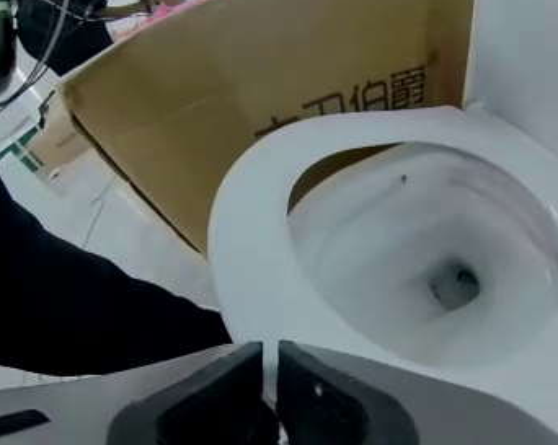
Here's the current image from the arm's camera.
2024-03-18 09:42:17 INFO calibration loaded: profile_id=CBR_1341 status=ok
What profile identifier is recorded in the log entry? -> CBR_1341
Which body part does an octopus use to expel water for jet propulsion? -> An octopus expels water through its siphon.
Say the depth of the brown box @ x=273, y=54. Answer in centimetres. -> ~30.0 cm.
what is distance between the brown box @ x=273, y=54 and the spot at pixel x=141, y=168
Answer in centimetres. -> ~26.2 cm.
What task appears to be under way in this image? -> Possibly cleaning or handling a toilet
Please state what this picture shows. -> The picture shows a white toilet with its seat down, viewed from above by a camera mounted near a dark gripper, with a large cardboard box behind it.
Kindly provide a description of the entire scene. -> A white toilet bowl with a white seat occupies the right side of the view, and a dark two-fingered gripper is visible at the bottom edge. Behind the toilet stands a large brown cardboard box printed with dark Chinese characters. On the left, a dark-clothed limb extends over a pale tiled floor, with cables and other items in the background.
what is distance between the spot at pixel x=286, y=39 and the spot at pixel x=98, y=240
Answer in centimetres. -> ~145.3 cm.
